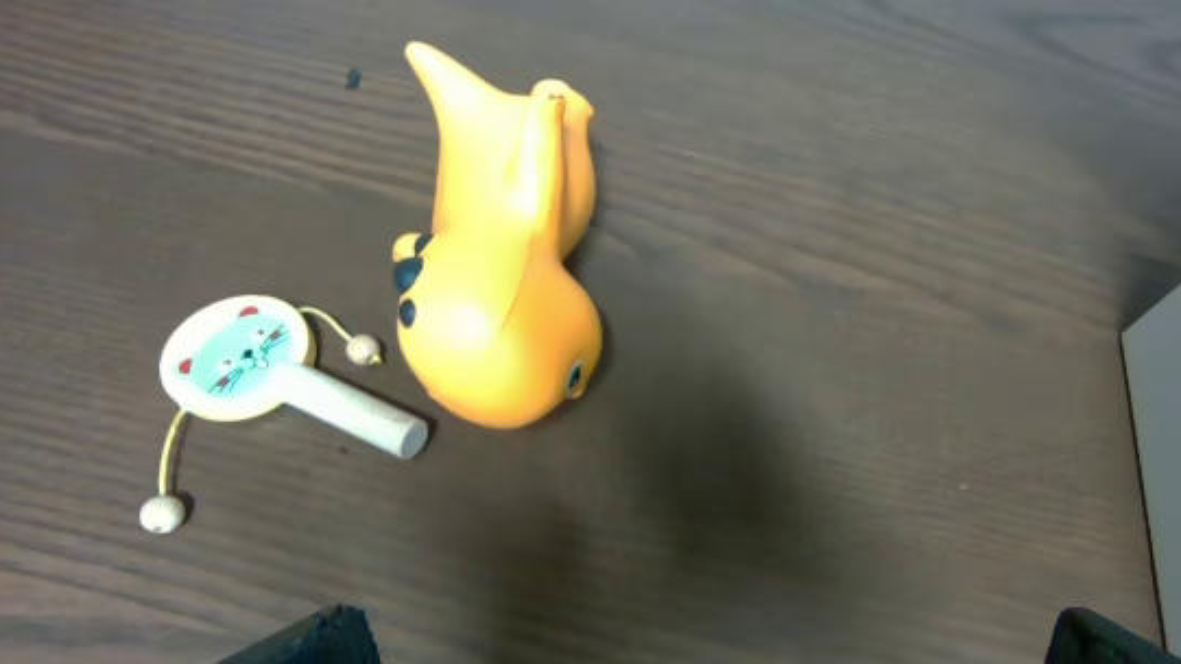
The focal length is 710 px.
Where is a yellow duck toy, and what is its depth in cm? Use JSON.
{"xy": [498, 313], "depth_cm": 21.7}
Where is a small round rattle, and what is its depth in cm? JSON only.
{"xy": [241, 350], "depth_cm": 25.8}
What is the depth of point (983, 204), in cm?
36.0
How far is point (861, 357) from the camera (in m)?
0.305
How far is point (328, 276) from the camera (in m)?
0.286
